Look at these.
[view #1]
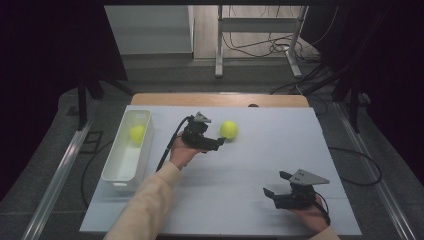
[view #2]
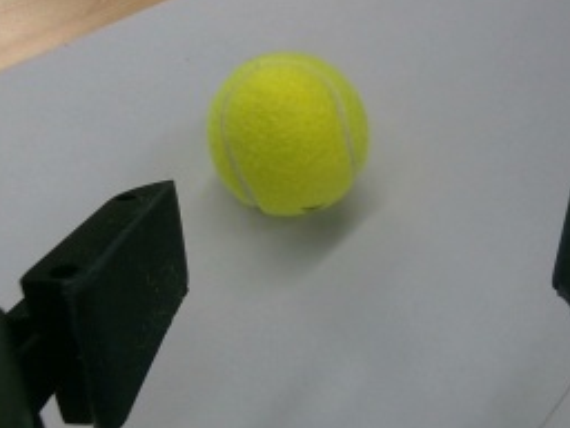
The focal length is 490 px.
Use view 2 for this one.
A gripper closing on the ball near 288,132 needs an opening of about 6.3 centimetres.
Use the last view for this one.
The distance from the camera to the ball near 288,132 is 17.4 centimetres.
